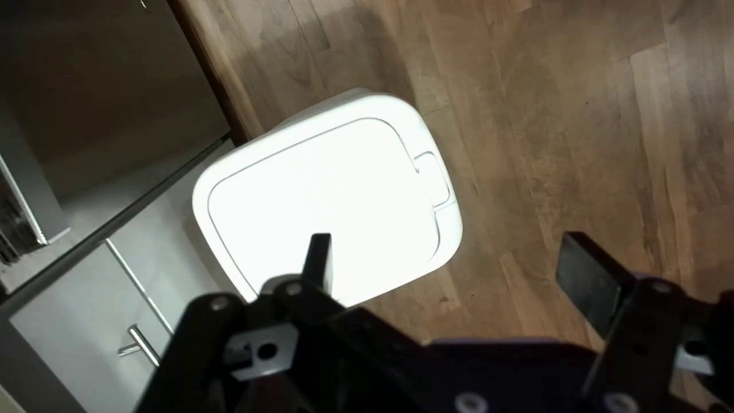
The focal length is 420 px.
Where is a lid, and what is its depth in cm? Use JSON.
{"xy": [335, 185], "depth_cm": 63.6}
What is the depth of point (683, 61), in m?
1.187
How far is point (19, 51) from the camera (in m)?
0.480
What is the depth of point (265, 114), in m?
1.181
